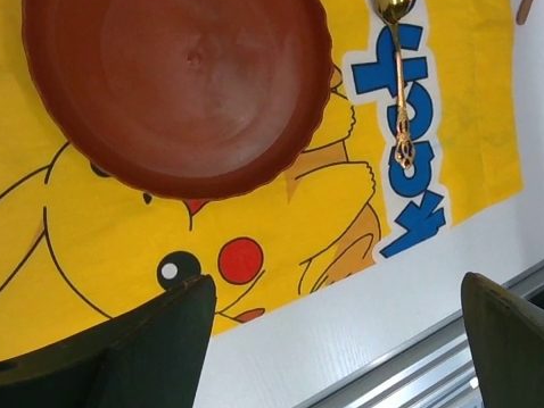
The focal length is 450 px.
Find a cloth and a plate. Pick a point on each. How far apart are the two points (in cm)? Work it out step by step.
Cloth: at (68, 248), depth: about 27.0 cm
Plate: at (182, 66), depth: about 27.1 cm
Difference in the image plane: about 13.2 cm
Depth difference = 27.1 - 27.0 = 0.1 cm
Straight-line distance = sqrt(difference in the image plane^2 + depth difference^2) = sqrt(13.2^2 + 0.1^2) = 13.2 cm
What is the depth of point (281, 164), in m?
0.302
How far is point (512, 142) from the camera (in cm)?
42.3
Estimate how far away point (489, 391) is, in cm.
12.1
